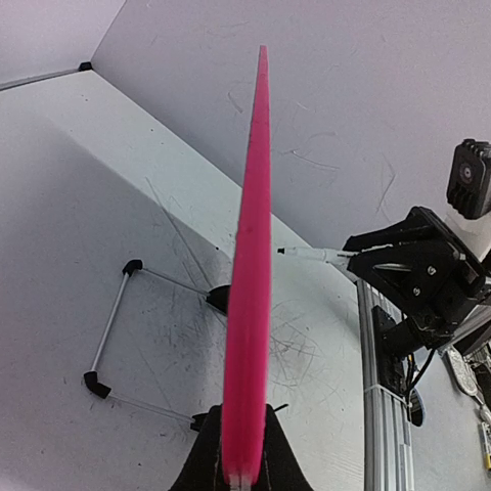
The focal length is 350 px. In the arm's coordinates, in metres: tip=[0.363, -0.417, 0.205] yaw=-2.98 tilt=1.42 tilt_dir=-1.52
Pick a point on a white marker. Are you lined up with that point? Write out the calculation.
White marker: at (330, 256)
Spot straight below the gripper: (82, 488)
Error right in the image ≈ 0.081 m
Error up in the image ≈ 0.142 m
Image right, in the arm's axes = (cos(yaw), sin(yaw)) = (cos(-2.98), sin(-2.98)) = (-0.987, -0.161)
Image up, in the arm's axes = (-sin(yaw), cos(yaw)) = (0.161, -0.987)
Move = error right * image right + error up * image up = 0.081 * (-0.987, -0.161) + 0.142 * (0.161, -0.987) = (-0.057, -0.153) m
Goal = tip + move = (0.363, -0.417) + (-0.057, -0.153) = (0.306, -0.570) m
Distance to move = sqrt((-0.057)^2 + (-0.153)^2) = 0.163 m
Lined up (within 0.02 m)? 0.163 >= 0.02, so no
